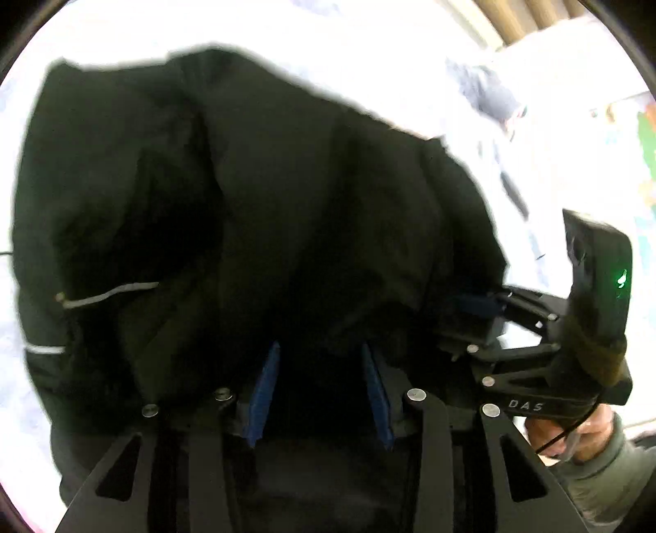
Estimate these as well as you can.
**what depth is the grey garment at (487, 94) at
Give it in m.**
About 0.542 m.

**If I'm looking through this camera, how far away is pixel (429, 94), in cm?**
Approximately 43.2 cm.

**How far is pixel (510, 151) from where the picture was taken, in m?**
About 0.642 m from the camera.

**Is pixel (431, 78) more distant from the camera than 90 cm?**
no

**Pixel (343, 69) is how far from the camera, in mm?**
Roughly 278 mm.

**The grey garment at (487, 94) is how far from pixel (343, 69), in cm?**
Estimated: 65.4 cm.

